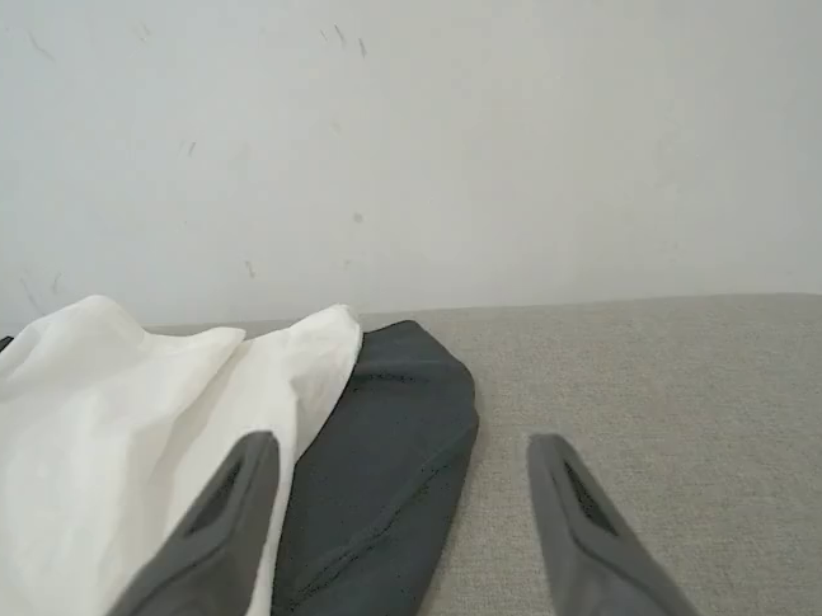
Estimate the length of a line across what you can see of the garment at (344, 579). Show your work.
Actual span: about 6.6 cm
Edge pixels: (278, 558), (419, 603)
Apparent span = sqrt((419 - 278)^2 + (603 - 558)^2) = 148 px
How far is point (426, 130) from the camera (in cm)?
58.3
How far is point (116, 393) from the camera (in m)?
0.416
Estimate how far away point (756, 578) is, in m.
0.256
